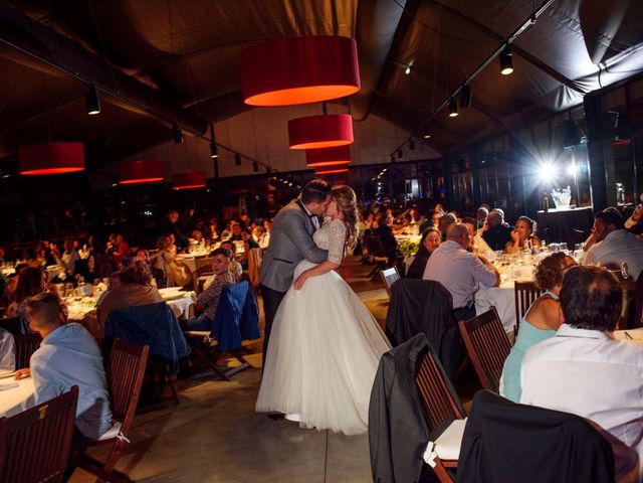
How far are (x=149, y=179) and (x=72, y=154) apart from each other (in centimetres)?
490

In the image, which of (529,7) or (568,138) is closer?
(529,7)

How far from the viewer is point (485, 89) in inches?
494

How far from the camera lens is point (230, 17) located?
10336mm

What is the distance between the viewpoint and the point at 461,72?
1137 centimetres

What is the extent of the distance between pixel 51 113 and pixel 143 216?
10.9 meters

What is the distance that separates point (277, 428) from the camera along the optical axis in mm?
4746

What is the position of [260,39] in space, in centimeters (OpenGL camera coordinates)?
(-111, 369, -1175)

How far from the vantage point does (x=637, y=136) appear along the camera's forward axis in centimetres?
909

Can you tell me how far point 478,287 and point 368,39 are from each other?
6070mm

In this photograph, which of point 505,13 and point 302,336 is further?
point 505,13

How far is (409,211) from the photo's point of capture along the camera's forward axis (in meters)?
18.4

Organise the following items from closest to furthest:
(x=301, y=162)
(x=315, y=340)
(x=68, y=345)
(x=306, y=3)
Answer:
(x=68, y=345), (x=315, y=340), (x=306, y=3), (x=301, y=162)

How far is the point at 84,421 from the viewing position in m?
3.50

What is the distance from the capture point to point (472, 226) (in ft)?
26.0

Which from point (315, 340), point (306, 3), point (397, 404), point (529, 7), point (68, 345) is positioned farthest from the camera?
point (306, 3)

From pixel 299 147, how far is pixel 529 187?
739 cm

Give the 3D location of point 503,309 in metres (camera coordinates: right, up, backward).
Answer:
(1.58, -0.59, -5.55)

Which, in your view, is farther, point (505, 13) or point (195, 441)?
point (505, 13)

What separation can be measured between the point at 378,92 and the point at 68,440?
15.2 meters

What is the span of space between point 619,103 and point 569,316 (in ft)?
27.9

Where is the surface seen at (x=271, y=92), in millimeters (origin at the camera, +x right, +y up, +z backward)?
(-349, 1047, -4504)

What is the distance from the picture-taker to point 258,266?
11.0m
